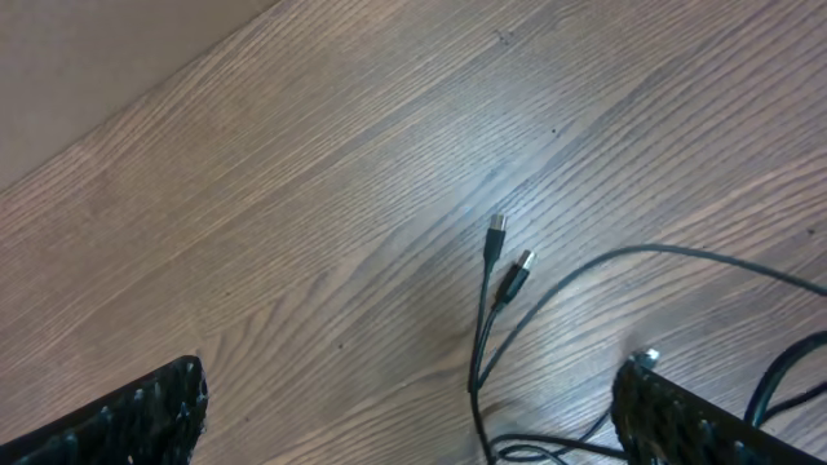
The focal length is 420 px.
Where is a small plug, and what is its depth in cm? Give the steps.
Position in the image: (514, 278)
Opposite edges: (498, 303), (532, 252)
Size in pixels = √((532 − 498)² + (303 − 252)²) = 61 px
Real size ≈ 5.2 cm
Depth = focal length × real size ÷ size in pixels = 420 × 5.2 ÷ 61 = 35.8 cm
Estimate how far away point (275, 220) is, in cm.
39.6
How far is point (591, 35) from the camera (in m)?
0.365
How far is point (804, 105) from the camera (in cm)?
33.6
